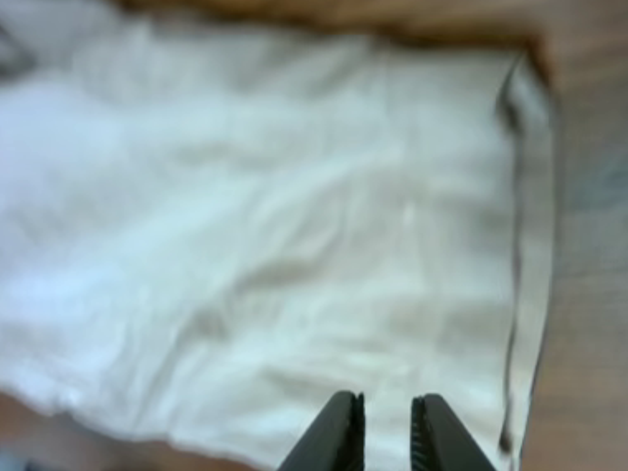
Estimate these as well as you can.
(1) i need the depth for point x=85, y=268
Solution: Depth: 0.296 m.
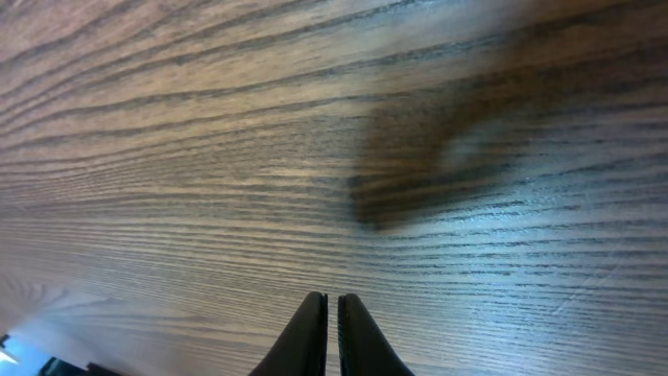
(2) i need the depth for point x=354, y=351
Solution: Depth: 0.062 m.
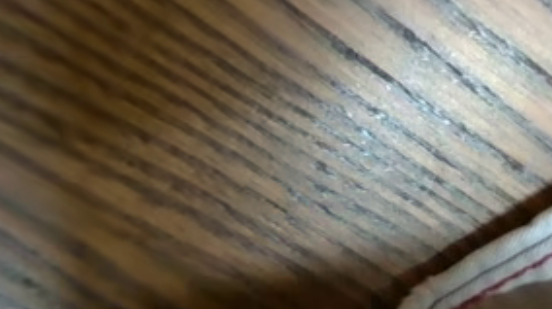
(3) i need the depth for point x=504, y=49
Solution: Depth: 0.090 m.
